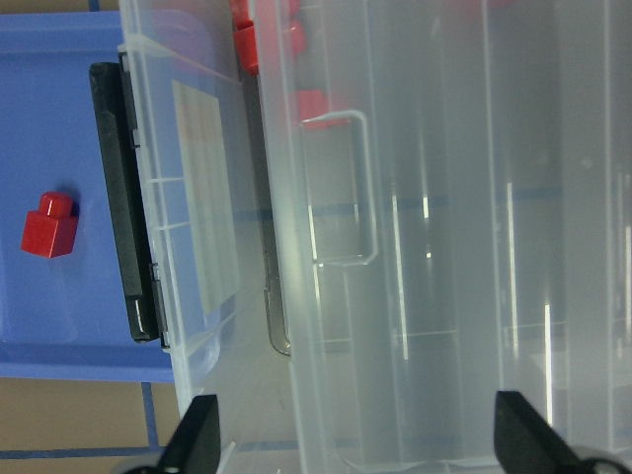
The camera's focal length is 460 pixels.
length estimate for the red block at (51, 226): 2.4 inches
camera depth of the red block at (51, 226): 16.6 inches
